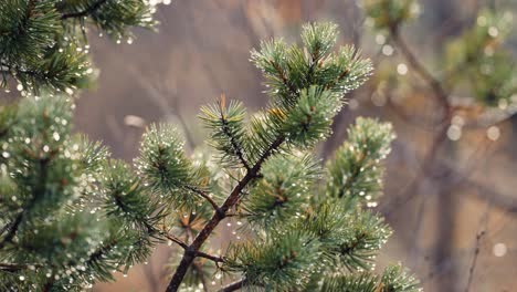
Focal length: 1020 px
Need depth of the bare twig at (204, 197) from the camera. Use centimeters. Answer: Maybe 116.9 cm.
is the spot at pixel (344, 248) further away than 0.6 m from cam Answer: yes
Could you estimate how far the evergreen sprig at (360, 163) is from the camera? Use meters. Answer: 1.269 m.
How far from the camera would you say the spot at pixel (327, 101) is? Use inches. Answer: That's 43.0 in.
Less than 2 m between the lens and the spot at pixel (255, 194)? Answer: yes
